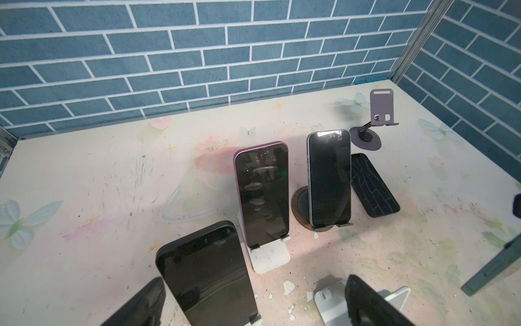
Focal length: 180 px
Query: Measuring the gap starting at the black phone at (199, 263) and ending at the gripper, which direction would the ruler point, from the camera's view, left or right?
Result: right
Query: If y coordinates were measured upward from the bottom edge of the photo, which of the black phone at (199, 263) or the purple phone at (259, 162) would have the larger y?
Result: the purple phone
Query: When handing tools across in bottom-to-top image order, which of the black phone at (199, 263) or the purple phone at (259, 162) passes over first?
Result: the black phone
